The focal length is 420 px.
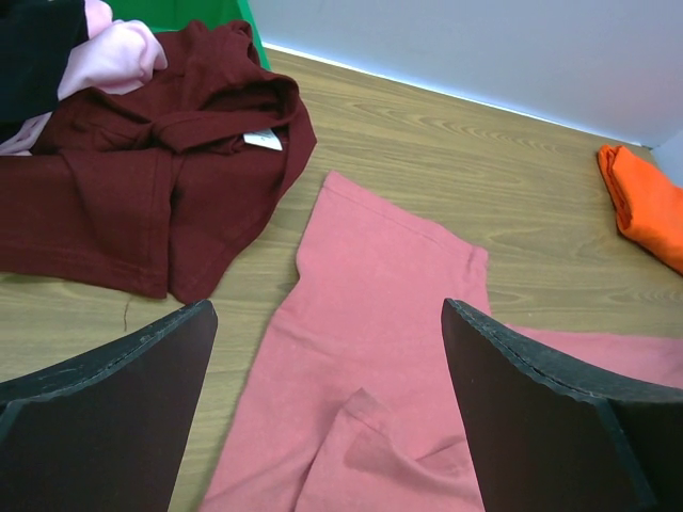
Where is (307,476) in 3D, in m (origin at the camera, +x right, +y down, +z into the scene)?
(-0.025, 0.147, 0.284)

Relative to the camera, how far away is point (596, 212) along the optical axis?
578mm

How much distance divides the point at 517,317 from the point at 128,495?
406 millimetres

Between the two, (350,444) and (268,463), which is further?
(350,444)

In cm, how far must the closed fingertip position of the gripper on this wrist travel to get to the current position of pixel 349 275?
22.7

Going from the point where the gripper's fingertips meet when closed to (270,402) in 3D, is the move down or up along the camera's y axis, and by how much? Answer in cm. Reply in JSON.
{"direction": "down", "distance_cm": 8.5}

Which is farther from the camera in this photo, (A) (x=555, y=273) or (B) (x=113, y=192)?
(A) (x=555, y=273)

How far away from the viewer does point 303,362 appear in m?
0.323

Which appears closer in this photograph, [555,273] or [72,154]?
[72,154]

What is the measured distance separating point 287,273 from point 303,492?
165mm

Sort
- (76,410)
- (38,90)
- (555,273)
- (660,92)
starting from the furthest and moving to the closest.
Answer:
(660,92)
(555,273)
(38,90)
(76,410)

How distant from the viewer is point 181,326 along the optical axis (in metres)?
0.121

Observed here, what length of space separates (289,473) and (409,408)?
4.25 inches

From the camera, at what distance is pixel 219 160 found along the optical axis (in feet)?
0.969

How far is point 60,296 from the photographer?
0.925ft

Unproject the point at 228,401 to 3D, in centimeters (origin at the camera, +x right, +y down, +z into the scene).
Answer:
(-8.1, 9.7, 29.0)

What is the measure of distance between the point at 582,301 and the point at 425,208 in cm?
21.6

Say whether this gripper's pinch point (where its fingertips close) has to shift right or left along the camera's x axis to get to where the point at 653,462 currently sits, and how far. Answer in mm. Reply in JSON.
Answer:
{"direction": "right", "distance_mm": 46}

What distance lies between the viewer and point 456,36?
0.516m

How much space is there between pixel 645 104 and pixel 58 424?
0.843 m

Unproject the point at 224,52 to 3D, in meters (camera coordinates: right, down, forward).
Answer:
(-0.089, -0.155, 0.308)

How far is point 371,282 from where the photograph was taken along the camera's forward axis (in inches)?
15.00

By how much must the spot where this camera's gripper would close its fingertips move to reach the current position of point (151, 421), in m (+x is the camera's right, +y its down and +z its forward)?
(-0.042, 0.023, -0.048)

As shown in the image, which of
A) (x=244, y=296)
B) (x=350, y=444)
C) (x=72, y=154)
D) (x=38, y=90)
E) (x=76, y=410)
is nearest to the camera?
(x=76, y=410)

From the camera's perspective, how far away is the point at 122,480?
8.9 cm

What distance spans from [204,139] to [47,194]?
0.332 ft

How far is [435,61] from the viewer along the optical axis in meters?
0.544
